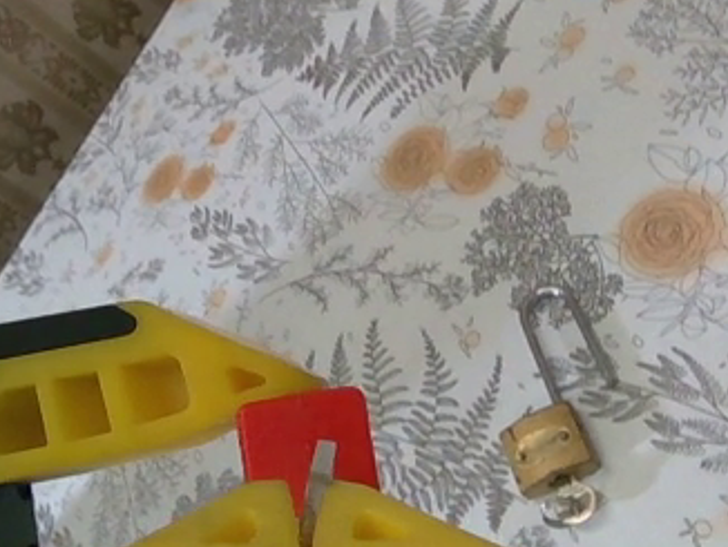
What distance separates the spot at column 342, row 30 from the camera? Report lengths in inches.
21.8 inches.

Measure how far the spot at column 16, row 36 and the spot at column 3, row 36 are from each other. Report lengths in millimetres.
12 millimetres.

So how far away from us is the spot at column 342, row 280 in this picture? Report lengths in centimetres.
44.9 centimetres.

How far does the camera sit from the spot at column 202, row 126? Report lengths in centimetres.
60.2 centimetres.

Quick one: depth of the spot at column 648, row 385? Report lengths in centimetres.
33.1 centimetres.

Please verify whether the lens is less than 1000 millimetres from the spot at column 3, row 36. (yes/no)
Yes.

